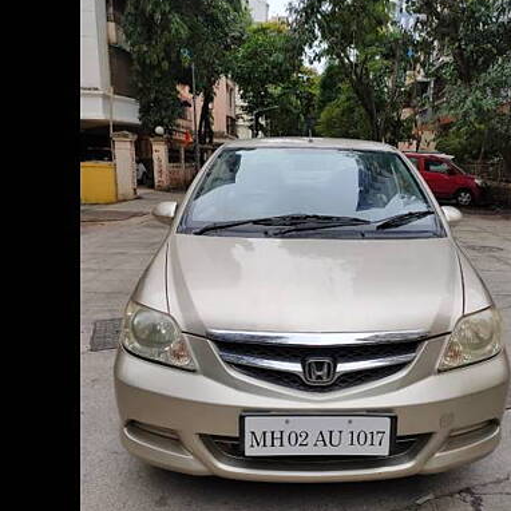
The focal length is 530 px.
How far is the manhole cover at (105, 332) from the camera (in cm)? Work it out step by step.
Edge pixels: (105, 318), (105, 350)
Real size ≈ 24.9 cm
Apparent size = 350 - 318 = 32 px
Distance = focal length · real size / apparent size = 530 · 24.9 / 32 = 412.4 cm
